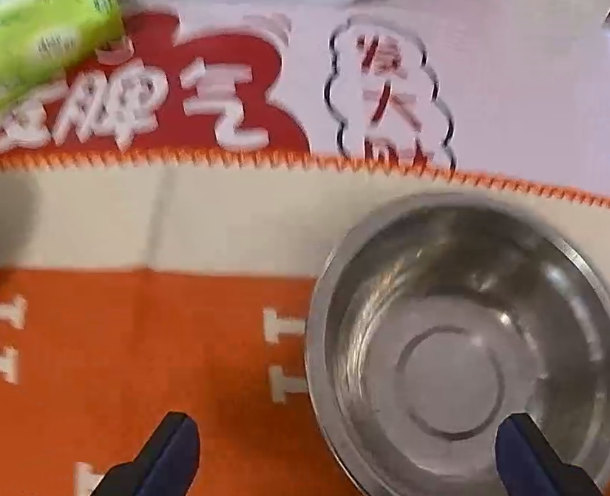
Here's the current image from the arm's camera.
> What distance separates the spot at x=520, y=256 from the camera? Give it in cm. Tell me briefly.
20.1 centimeters or so.
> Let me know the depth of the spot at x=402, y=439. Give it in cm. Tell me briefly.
Looks like 18.7 centimeters.
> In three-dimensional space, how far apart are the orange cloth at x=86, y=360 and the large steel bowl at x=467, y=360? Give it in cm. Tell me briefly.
Straight line: 18.4 centimeters.
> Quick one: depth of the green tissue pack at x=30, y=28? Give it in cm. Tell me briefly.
Somewhere near 24.8 centimeters.
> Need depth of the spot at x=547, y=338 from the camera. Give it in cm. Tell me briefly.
Maybe 19.7 centimeters.
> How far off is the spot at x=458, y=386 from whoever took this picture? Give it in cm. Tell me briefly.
20.3 centimeters or so.
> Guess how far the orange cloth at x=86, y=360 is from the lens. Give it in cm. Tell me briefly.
It's roughly 19.3 centimeters from the lens.
